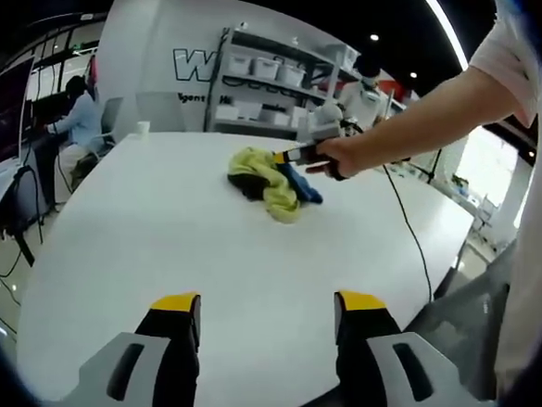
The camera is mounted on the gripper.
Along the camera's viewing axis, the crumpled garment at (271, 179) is 44.3 centimeters out.
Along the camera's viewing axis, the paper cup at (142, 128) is 73.4 centimeters out.
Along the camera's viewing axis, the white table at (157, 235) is 29.6 centimeters out.
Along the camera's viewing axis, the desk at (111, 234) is 26.1 centimeters out.
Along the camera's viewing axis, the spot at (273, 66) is 186.1 centimeters out.
